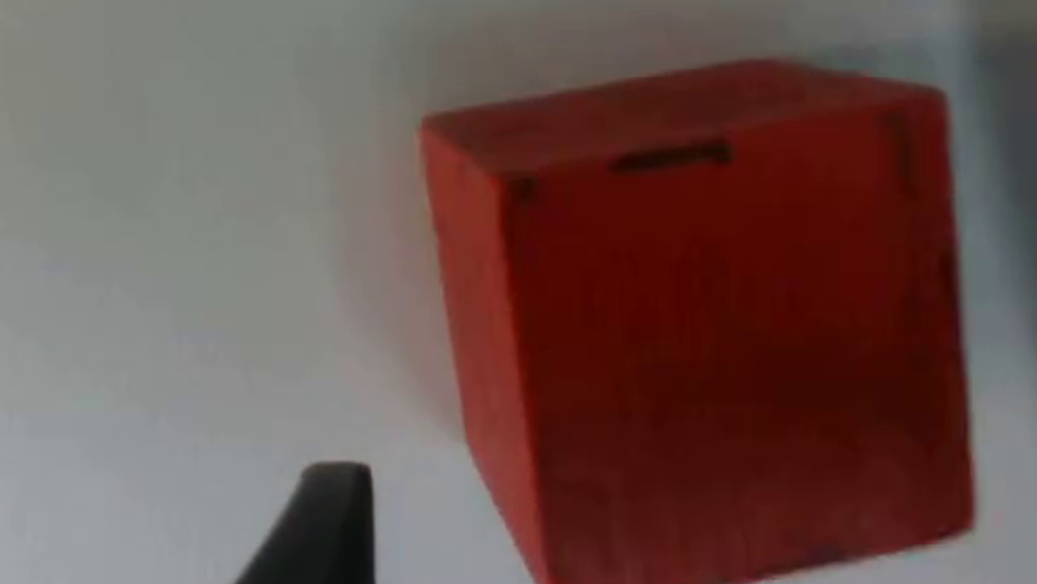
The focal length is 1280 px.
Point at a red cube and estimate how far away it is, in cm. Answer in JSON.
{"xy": [700, 261], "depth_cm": 13.4}
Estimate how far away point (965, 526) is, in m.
0.14
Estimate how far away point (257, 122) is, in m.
0.17
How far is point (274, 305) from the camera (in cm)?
17.8
